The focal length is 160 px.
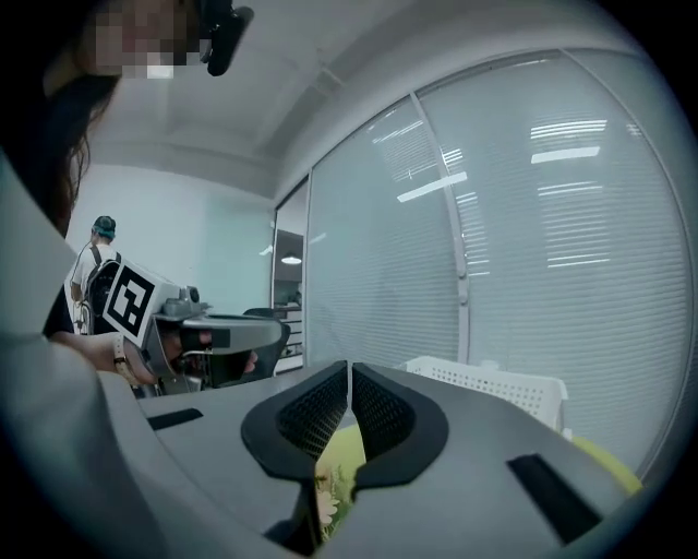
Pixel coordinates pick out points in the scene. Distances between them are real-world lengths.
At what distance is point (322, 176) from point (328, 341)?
1.342m

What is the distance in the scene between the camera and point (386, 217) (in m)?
0.829

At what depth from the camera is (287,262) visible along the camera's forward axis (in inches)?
90.75

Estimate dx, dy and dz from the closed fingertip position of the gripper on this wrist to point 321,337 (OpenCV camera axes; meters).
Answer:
(-0.201, 0.366, 1.019)

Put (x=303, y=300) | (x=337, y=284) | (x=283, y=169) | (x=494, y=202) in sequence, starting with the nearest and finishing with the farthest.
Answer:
1. (x=494, y=202)
2. (x=337, y=284)
3. (x=303, y=300)
4. (x=283, y=169)

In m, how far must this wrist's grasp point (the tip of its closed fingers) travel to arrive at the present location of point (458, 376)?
0.410

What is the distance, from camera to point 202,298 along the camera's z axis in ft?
4.569

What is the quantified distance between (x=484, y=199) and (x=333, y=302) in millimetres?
971

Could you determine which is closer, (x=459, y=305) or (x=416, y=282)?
(x=459, y=305)

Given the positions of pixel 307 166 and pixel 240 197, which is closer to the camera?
pixel 307 166

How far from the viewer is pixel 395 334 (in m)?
0.741

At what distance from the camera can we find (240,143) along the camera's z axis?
172.4 centimetres

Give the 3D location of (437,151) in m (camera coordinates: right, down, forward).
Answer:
(0.430, -0.629, 0.633)

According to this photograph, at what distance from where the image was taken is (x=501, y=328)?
44.4 centimetres

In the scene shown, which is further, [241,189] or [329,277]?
[241,189]

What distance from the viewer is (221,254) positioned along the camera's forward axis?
1581mm

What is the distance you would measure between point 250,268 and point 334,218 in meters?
1.318

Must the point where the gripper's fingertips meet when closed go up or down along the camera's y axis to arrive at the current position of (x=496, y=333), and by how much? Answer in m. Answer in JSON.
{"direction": "down", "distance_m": 0.139}

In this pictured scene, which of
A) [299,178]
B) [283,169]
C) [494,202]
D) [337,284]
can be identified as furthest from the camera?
[283,169]

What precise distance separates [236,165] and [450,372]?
2896 millimetres

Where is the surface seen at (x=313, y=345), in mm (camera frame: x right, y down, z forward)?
(-279, 504, 1184)

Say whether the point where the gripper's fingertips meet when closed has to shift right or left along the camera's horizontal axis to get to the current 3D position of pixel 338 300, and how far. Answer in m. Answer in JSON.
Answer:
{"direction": "left", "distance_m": 0.067}

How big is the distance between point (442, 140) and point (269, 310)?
1515 millimetres

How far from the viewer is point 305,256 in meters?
1.345

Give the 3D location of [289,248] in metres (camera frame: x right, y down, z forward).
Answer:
(-0.903, -0.457, 2.341)

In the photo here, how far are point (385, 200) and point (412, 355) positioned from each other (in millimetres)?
793

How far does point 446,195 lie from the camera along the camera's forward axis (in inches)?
24.09
